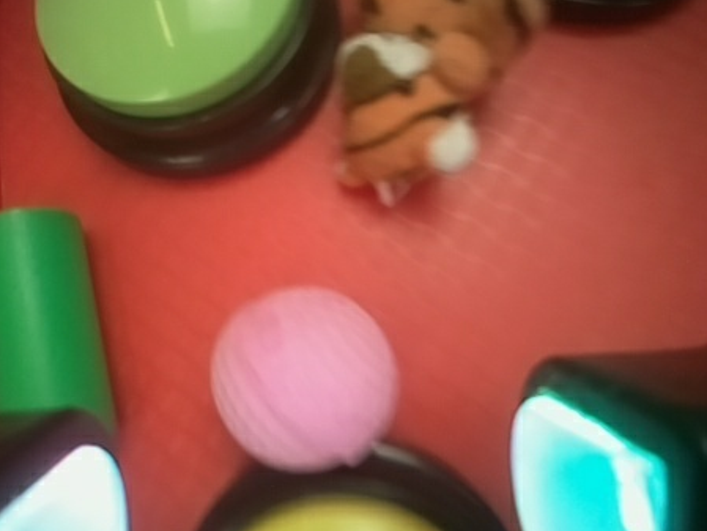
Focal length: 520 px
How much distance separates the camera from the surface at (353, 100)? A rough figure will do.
0.12 meters

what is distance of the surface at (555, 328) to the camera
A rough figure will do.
0.14 meters

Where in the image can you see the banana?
not in this picture

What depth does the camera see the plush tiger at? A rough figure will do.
0.12 meters

